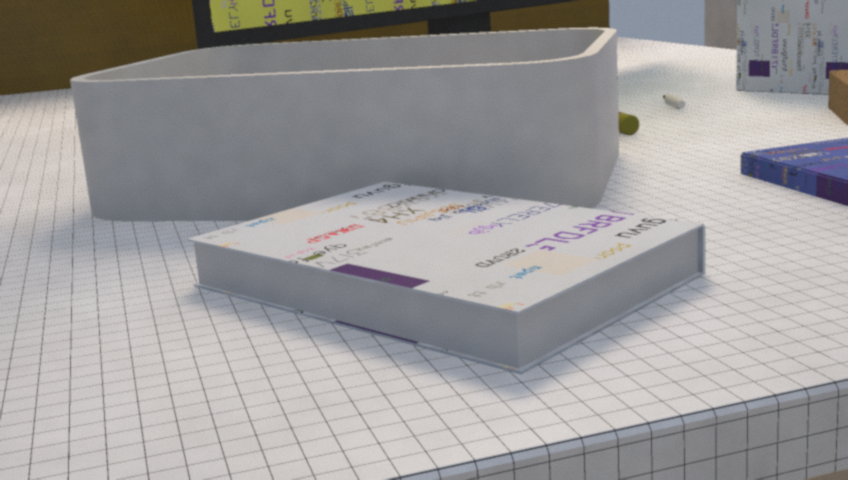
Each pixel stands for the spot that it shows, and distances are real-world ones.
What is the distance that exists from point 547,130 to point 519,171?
0.92 inches

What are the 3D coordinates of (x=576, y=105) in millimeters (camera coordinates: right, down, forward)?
(72, -64, 494)

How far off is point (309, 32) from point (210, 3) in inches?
3.50

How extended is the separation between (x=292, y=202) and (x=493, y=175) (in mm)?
106

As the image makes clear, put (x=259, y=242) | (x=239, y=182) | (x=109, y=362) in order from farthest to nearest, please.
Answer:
(x=239, y=182)
(x=259, y=242)
(x=109, y=362)

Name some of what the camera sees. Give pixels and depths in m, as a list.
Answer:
- book (455,268): 0.364 m

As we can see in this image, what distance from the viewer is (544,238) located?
39.3cm

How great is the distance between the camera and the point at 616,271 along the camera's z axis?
35.9cm

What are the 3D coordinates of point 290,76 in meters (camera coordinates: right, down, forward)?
(-0.066, -0.080, 0.512)

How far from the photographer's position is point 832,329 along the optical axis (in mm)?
340

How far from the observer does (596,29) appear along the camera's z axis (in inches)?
25.24

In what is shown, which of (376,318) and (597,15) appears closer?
(376,318)

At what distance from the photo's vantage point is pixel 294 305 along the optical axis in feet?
1.292

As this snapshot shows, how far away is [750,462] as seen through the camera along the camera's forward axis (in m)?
0.296

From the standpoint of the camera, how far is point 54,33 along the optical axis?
122.9cm

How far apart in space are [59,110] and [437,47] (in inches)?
20.73

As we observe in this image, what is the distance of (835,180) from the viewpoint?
0.491 meters

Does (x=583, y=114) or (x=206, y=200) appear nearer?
(x=583, y=114)
